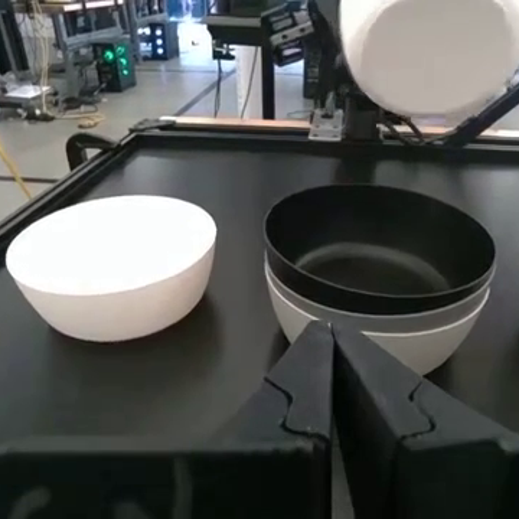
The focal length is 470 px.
<question>Hooking the white bowl at 108,261 and towing it rightward across the picture would take it which way, toward the centre or away from the centre?</question>
<answer>toward the centre</answer>
<question>For a person standing where the camera is and facing the same way, which hand, left or right, is farther from the black bowl at 381,253?</question>
<answer>left</answer>
